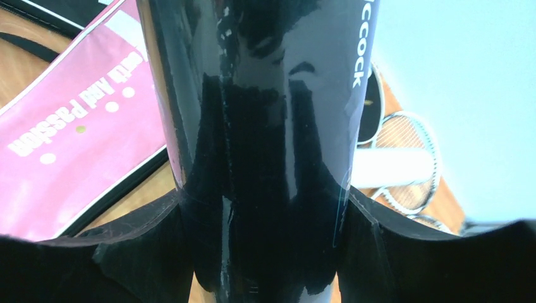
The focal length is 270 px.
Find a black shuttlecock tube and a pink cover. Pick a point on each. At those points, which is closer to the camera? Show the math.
Black shuttlecock tube: at (261, 62), depth ≈ 5.6 cm
Pink cover: at (83, 134), depth ≈ 26.7 cm
Comparison: 5.6 < 26.7
Answer: black shuttlecock tube
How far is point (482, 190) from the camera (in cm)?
60.5
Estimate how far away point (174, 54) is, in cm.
6.0
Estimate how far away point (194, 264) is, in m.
0.107
